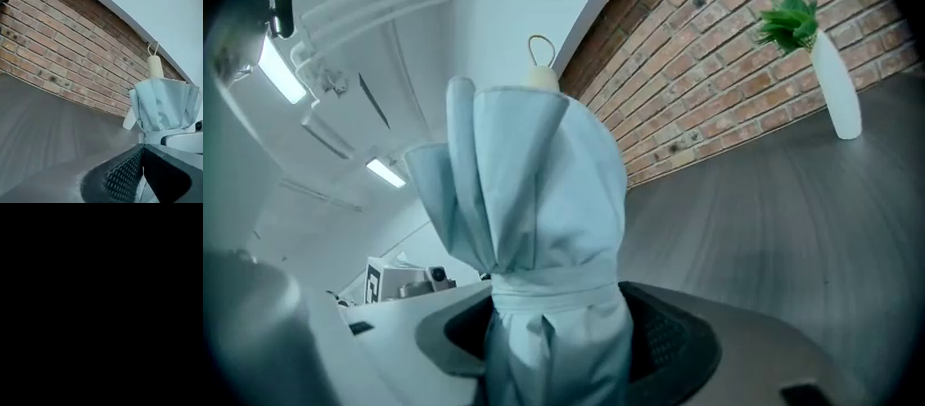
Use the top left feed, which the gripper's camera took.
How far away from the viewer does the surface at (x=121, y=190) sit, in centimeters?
7.4 cm

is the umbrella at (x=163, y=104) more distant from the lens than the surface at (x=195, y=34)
no

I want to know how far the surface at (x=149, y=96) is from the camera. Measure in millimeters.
135 mm

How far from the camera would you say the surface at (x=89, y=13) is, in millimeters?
641 mm

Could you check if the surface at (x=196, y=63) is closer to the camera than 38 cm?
no

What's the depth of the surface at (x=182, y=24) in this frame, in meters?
0.672 m

